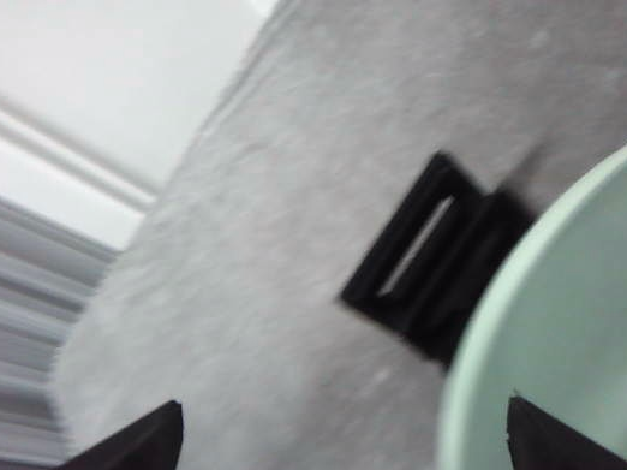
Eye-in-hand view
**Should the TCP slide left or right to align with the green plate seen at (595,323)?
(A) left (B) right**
(B)

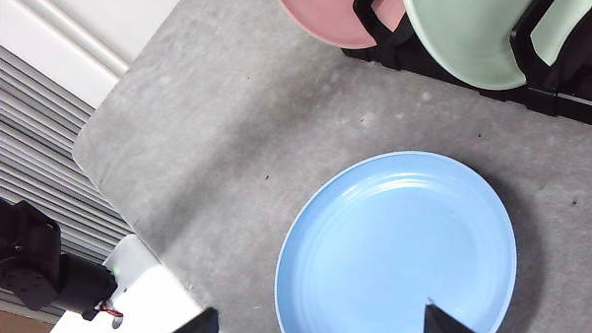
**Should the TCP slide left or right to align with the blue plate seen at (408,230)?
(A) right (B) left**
(A)

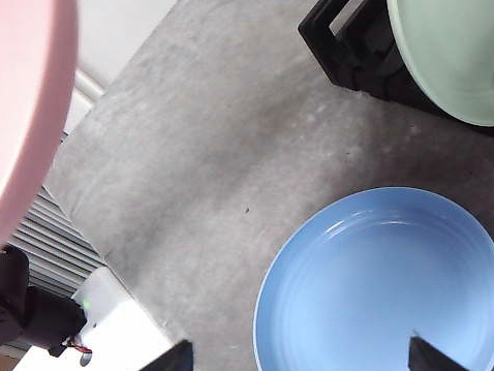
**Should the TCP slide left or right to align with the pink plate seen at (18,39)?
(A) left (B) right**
(A)

